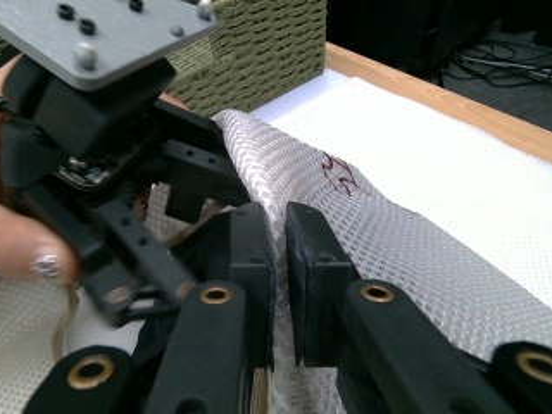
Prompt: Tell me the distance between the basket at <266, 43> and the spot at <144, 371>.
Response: 37.8 centimeters

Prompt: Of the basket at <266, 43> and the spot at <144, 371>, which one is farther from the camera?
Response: The basket at <266, 43>

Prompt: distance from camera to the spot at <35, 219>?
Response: 13.4 centimeters

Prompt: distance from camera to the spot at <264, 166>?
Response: 14.0 centimeters

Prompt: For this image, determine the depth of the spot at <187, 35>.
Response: 11.8 centimeters

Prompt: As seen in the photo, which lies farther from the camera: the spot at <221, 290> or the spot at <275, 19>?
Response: The spot at <275, 19>

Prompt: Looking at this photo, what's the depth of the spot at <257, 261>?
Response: 7.8 centimeters

